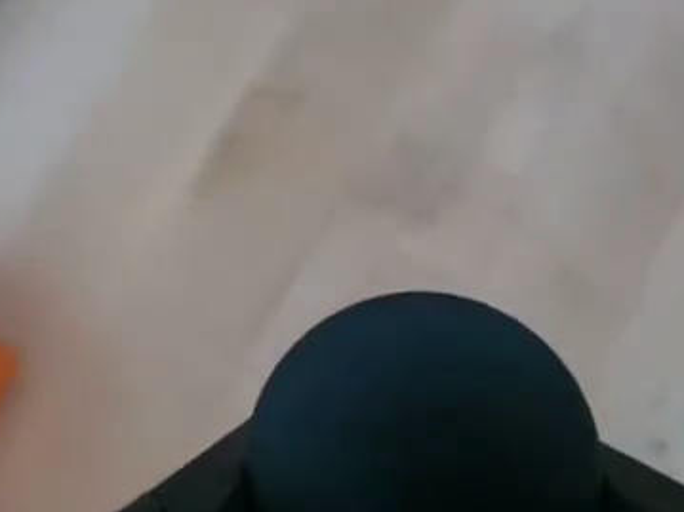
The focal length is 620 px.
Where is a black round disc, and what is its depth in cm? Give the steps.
Location: (422, 455)
Edges: (246, 472), (597, 472)
Size in pixels = 597 − 246 = 351 px
Real size ≈ 4.4 cm
Distance from the camera = focal length × real size / size in pixels = 620 × 4.4 / 351 = 7.8 cm
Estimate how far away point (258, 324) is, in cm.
19.1
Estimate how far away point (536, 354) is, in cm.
7.8
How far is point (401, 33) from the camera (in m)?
0.20
